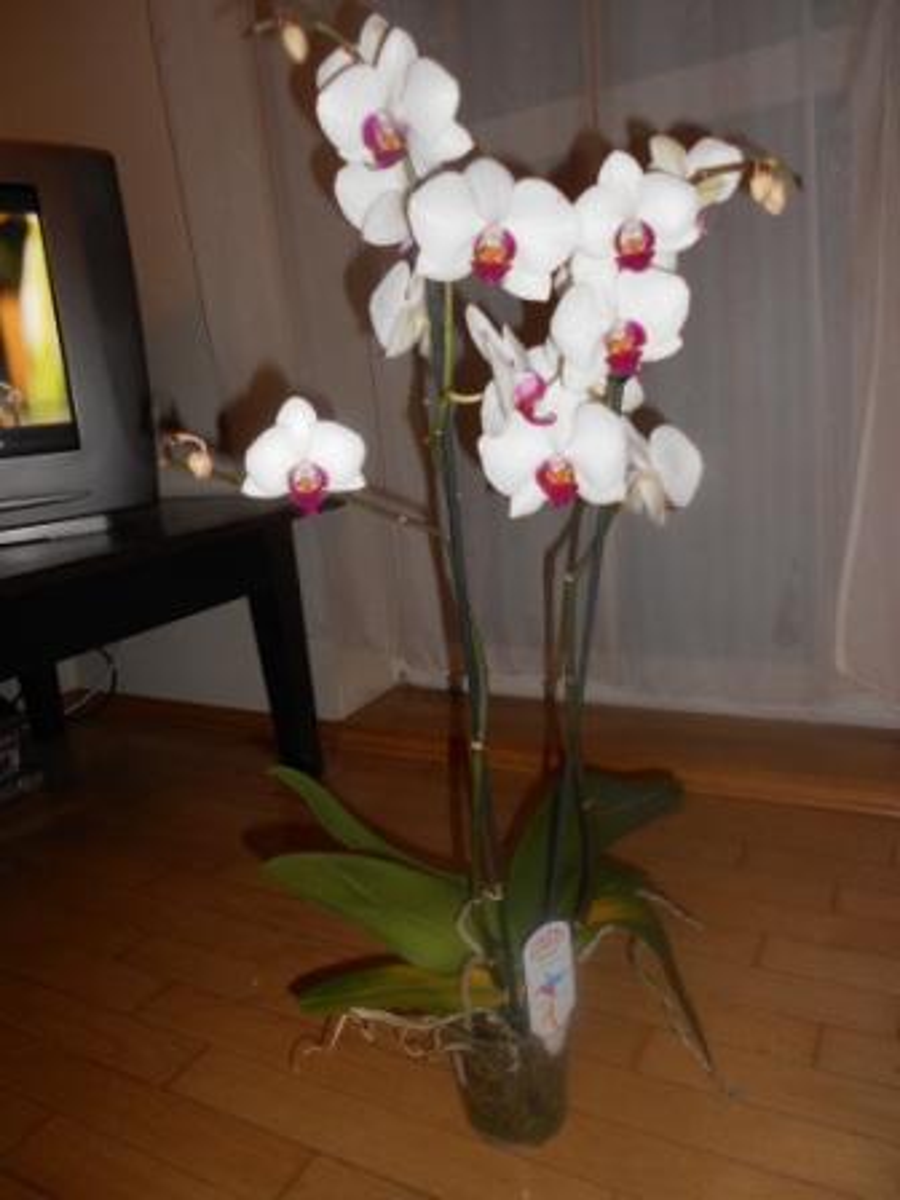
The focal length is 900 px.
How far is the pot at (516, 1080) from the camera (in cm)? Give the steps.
Edge pixels: (509, 1026), (510, 1144)
Physical span ~ 10.6 cm
Apparent span = sqrt((510 - 509)**2 + (1144 - 1026)**2) = 118 px
Distance from the camera = focal length * physical span / apparent span = 900 * 10.6 / 118 = 80.8 cm
